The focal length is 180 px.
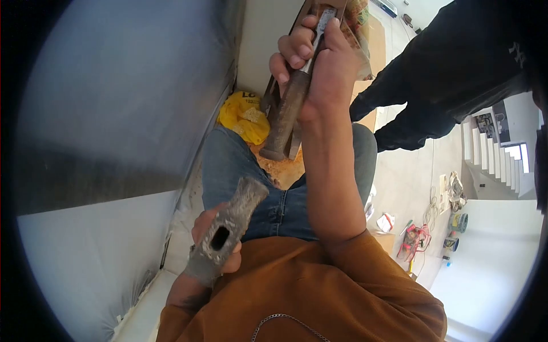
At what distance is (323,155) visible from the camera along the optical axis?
20.6 cm

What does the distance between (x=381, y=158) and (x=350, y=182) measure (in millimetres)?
1283

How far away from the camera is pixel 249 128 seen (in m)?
1.014

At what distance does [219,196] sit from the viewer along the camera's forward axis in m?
0.453

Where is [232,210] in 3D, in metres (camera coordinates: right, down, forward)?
(-0.034, 0.029, 0.116)

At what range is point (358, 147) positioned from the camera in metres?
0.451

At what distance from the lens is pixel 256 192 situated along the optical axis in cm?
12.6

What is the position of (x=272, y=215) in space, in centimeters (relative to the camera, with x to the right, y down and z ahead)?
(-2.2, 11.6, 42.9)

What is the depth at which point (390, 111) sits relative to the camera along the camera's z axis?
133.2cm

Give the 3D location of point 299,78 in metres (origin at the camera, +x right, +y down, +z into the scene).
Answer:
(0.017, -0.088, 0.152)

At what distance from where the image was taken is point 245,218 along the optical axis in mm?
118

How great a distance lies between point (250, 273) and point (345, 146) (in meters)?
0.235

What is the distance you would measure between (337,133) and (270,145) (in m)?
0.075

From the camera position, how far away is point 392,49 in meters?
1.476

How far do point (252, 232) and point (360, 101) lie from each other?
0.851 m

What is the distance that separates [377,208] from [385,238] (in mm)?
334

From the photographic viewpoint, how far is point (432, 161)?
1.585 metres
